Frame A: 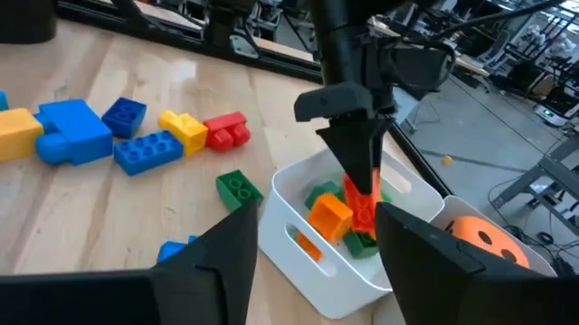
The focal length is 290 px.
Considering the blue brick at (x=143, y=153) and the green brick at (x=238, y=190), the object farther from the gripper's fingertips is the blue brick.
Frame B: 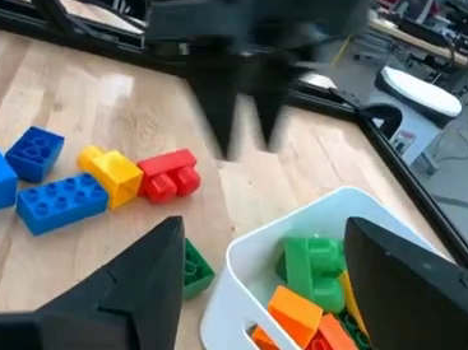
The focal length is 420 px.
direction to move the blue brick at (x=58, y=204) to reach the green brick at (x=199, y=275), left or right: right
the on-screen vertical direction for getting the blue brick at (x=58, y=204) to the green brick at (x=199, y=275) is down
